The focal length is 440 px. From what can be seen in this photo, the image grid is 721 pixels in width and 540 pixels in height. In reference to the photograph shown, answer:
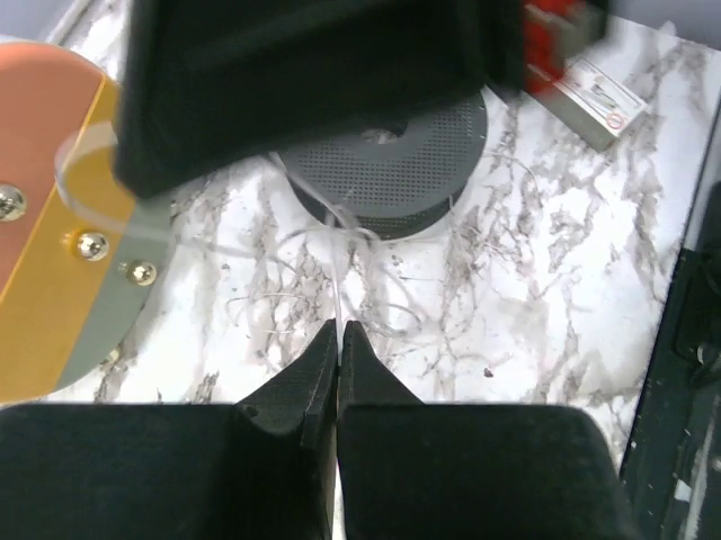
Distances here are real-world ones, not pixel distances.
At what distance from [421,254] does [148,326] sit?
27.9 cm

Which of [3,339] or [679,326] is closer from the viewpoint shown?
[3,339]

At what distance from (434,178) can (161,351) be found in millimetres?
305

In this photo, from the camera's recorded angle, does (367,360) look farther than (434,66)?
Yes

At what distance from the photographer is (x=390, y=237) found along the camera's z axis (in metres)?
0.448

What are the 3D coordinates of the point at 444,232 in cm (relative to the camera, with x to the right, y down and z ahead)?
(8.2, -4.4, 45.4)

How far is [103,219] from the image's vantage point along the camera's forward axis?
32.1 cm

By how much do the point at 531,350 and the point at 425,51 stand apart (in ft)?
1.278

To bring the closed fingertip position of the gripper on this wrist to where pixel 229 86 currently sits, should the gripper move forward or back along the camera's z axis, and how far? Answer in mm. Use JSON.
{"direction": "back", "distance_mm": 61}

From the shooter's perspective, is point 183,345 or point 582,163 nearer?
point 183,345

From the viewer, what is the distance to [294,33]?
0.269ft

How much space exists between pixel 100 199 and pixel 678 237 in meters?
0.535

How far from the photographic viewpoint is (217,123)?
9.3cm

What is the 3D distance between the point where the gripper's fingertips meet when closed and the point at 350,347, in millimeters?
34

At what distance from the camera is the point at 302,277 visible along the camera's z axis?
441 mm

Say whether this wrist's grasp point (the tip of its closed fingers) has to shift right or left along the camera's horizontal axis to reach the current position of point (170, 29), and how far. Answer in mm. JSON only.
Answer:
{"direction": "left", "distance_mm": 28}

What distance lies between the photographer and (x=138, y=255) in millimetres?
380

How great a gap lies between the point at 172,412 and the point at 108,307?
0.381 meters

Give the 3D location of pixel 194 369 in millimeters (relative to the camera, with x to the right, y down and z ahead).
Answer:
(-162, 90, 419)

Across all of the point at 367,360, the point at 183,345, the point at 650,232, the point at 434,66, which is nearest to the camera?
the point at 434,66

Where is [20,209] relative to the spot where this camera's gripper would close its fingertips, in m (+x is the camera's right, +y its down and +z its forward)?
(-0.180, -0.055, 0.088)

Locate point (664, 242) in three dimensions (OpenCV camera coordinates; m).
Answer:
(0.311, -0.034, 0.453)

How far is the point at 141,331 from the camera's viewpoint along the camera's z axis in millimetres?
428

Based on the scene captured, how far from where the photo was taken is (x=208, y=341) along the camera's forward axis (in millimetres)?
426

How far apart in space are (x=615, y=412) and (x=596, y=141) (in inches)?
10.96

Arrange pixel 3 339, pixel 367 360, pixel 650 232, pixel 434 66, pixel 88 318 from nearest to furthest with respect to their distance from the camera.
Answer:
pixel 434 66 → pixel 367 360 → pixel 3 339 → pixel 88 318 → pixel 650 232

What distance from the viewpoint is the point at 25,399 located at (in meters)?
0.299
